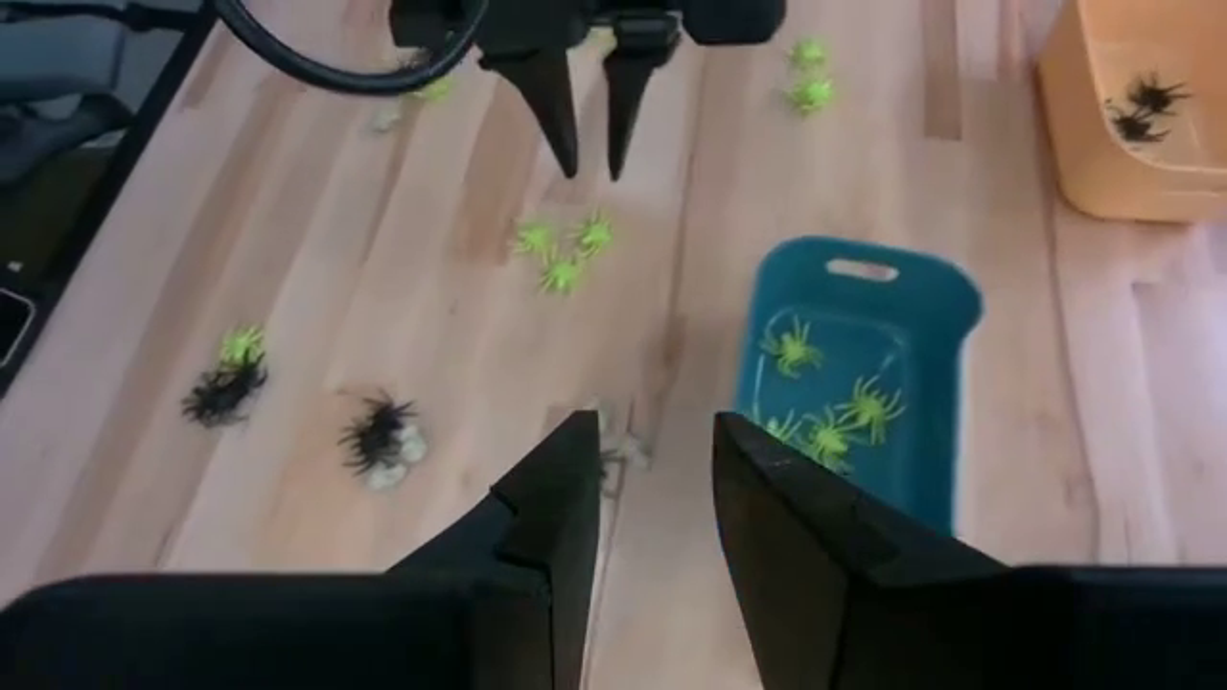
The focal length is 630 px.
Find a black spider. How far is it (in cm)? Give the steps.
Pixel: (227, 384)
Endpoints: (183, 404), (260, 388)
Size in the image = sqrt((260 - 183)^2 + (404 - 388)^2) = 79 px
Actual size: about 4.5 cm
Distance = focal length * actual size / size in the image = 630 * 4.5 / 79 = 35.9 cm
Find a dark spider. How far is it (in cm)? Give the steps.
Pixel: (372, 434)
Endpoints: (361, 473), (389, 398)
Size in the image = sqrt((389 - 361)^2 + (473 - 398)^2) = 80 px
Actual size: about 4.2 cm
Distance = focal length * actual size / size in the image = 630 * 4.2 / 80 = 33.1 cm
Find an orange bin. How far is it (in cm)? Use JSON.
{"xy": [1122, 41], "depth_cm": 39.1}
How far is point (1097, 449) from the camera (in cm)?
30.9
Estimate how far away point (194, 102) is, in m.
0.439
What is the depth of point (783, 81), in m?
0.411
